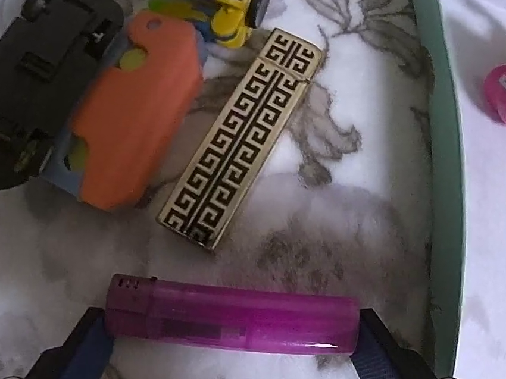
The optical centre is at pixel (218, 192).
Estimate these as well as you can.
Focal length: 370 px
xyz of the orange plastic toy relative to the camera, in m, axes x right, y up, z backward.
[-0.028, 0.029, -0.107]
